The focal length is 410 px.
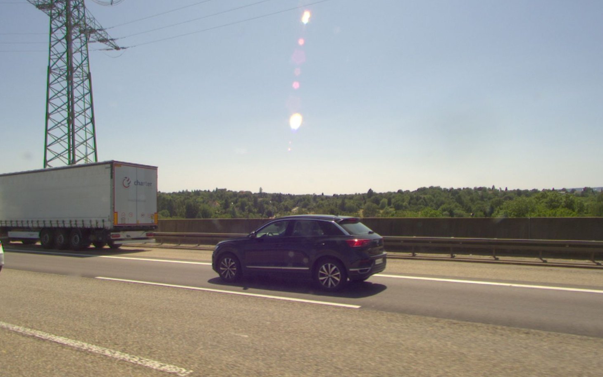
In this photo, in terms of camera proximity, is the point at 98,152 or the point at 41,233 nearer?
the point at 41,233

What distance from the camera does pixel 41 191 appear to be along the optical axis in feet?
67.0

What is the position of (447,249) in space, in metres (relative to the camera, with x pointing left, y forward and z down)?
(-5.45, 15.46, 2.24)

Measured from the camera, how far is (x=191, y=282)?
931 cm

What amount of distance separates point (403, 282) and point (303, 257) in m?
2.89

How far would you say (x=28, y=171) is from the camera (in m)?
21.1

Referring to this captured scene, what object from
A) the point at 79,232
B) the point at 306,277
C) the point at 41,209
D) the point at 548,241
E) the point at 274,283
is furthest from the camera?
the point at 41,209

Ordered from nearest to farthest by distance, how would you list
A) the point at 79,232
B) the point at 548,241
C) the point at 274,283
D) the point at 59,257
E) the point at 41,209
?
1. the point at 274,283
2. the point at 548,241
3. the point at 59,257
4. the point at 79,232
5. the point at 41,209

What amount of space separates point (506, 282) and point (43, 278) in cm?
1140

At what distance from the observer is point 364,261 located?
26.2 ft

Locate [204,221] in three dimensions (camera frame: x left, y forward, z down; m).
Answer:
(5.17, 21.24, 1.70)

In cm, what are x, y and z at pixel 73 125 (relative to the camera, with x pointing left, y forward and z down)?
(3717, 6485, -993)

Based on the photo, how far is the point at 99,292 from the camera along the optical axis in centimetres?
804

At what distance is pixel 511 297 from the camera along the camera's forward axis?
778 cm

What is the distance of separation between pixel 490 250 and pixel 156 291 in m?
11.8

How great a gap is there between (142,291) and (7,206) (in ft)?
63.0

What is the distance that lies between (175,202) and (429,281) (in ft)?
45.2

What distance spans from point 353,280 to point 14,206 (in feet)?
71.3

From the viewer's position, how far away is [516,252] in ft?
47.3

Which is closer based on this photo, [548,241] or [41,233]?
[548,241]

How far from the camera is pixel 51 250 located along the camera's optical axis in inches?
738

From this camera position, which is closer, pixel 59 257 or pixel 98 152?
pixel 59 257

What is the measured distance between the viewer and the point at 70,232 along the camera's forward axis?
62.9ft
